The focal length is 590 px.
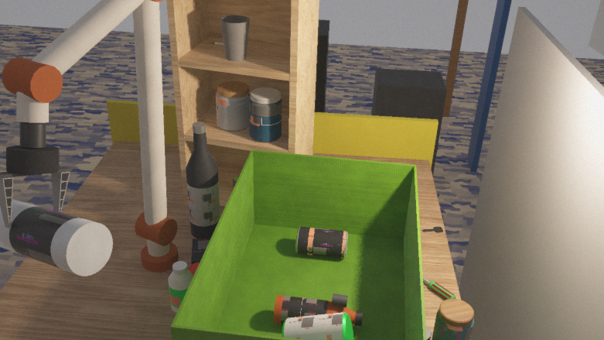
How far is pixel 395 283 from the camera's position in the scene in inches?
53.57

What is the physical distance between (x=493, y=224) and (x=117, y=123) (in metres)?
1.21

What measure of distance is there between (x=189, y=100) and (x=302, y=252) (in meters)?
0.48

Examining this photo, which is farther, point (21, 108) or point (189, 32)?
point (189, 32)

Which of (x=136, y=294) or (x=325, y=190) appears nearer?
(x=136, y=294)

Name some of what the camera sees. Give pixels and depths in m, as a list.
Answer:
- cylinder [339,300]: 1.193 m
- bottle [179,283]: 1.226 m
- cup [235,36]: 1.382 m
- jar [233,105]: 1.497 m

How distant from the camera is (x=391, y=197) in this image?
4.762ft

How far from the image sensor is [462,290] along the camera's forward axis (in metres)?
2.11

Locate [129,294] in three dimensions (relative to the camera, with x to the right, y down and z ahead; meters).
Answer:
(-0.379, 0.274, 1.311)

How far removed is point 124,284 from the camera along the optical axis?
1.34 metres

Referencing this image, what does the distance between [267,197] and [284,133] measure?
0.17 meters

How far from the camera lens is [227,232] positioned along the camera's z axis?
1.25 metres

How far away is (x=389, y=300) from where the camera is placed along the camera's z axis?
1.31 meters

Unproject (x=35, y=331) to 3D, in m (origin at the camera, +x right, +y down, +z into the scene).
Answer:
(-0.538, 0.327, 1.210)

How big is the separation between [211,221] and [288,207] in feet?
0.64

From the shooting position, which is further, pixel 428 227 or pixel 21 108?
pixel 428 227

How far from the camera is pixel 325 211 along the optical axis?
1.50m

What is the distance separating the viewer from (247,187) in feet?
4.63
